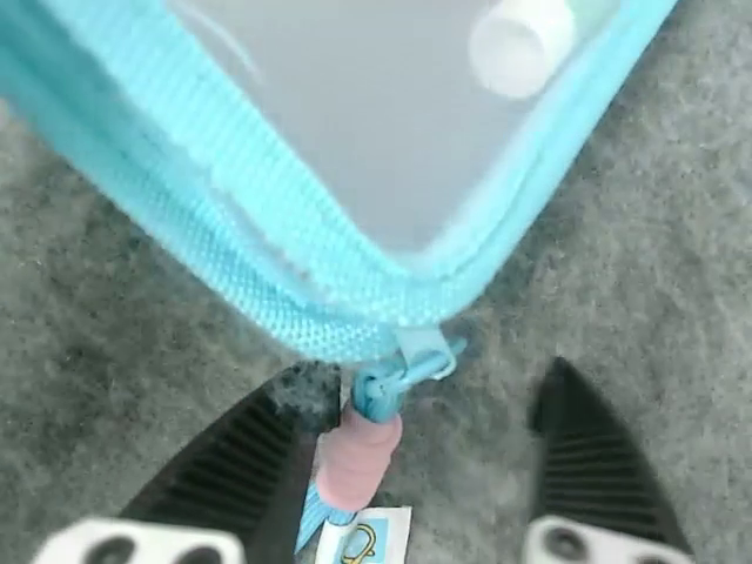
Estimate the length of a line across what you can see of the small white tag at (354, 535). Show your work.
True span ~ 2.6 cm
Endpoints: (321, 535), (408, 535)
Apparent span = 408 - 321 = 87 px
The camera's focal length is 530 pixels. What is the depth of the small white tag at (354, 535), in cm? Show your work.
Depth = focal length * true span / apparent span = 530 * 2.6 / 87 = 15.8 cm
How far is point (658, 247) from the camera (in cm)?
17.4
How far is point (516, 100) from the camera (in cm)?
16.8
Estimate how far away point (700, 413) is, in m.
0.172
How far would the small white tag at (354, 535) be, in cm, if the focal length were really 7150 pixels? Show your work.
Depth = focal length * true span / apparent span = 7150 * 2.6 / 87 = 213.7 cm
